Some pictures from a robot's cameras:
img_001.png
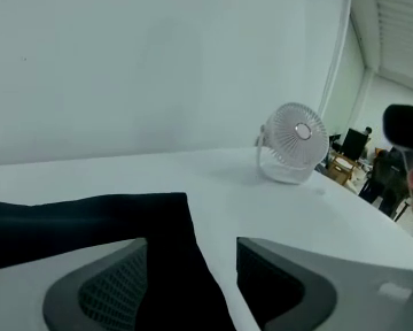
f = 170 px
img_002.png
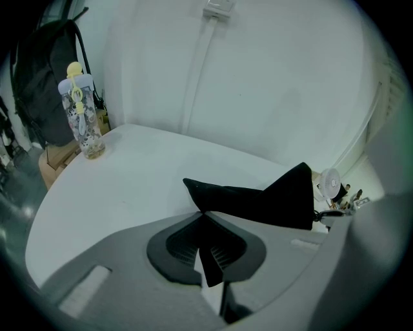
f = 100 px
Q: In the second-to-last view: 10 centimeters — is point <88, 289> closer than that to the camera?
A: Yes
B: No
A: A
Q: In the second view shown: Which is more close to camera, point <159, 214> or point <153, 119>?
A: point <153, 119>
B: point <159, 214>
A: B
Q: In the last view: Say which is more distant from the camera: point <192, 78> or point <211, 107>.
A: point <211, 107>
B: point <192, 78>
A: A
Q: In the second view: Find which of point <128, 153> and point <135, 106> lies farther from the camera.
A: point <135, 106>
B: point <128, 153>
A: A
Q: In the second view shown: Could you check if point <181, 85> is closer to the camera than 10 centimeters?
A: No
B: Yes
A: A
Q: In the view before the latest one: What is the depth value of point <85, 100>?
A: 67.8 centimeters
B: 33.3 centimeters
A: B
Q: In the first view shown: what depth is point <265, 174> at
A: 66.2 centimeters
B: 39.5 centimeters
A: B
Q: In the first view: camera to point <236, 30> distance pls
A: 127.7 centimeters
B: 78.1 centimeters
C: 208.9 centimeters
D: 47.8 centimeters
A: D
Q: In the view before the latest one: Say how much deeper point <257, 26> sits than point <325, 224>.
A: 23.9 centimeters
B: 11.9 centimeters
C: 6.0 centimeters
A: A
